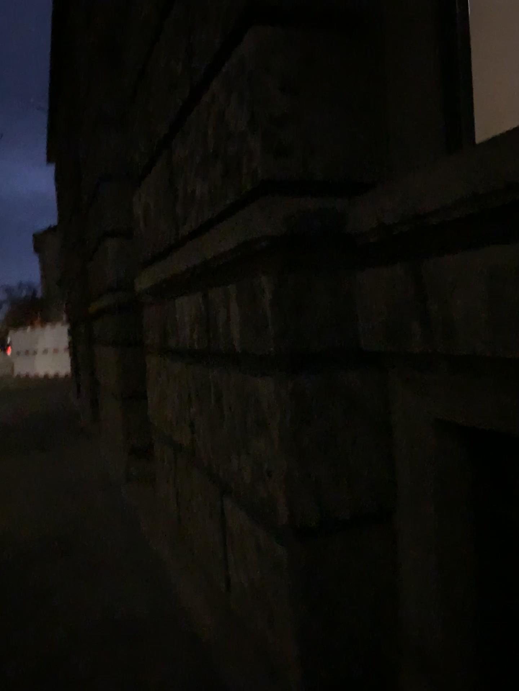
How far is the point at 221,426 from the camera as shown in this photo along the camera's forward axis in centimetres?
216

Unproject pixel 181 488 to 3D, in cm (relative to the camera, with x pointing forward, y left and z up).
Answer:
(296, 40, -77)

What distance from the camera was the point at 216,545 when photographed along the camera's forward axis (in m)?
2.42

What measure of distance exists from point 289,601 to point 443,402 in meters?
0.78

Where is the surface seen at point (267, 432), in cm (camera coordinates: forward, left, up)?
(174, -3, -28)

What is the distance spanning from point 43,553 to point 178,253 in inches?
91.3

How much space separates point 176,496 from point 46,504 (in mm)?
2155

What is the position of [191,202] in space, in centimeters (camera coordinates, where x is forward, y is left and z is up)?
(237, 27, 56)

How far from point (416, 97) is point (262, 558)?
1.54 meters

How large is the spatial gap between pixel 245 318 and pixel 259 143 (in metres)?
0.57

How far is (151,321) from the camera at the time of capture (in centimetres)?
354

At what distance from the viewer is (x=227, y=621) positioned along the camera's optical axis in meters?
2.42

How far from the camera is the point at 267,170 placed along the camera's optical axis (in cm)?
168

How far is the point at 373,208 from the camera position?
5.31ft

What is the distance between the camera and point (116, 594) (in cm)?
307

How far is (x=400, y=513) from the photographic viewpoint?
1795 mm

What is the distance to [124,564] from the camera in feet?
11.4
